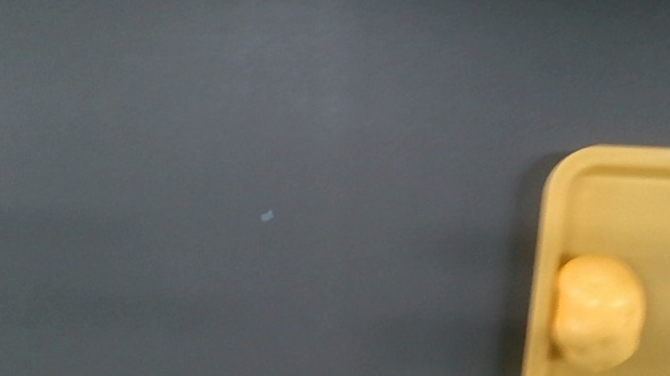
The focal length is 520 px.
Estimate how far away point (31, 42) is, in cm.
44.4
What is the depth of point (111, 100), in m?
0.447
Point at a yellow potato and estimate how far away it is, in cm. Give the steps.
Pixel: (599, 312)
Edge pixels: (594, 371), (604, 257)
Span in pixels = sqrt((604 - 594)^2 + (371 - 257)^2) = 114 px
Real span ≈ 8.9 cm
Depth = focal length * real span / span in pixels = 520 * 8.9 / 114 = 40.6 cm
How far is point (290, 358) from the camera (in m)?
0.483
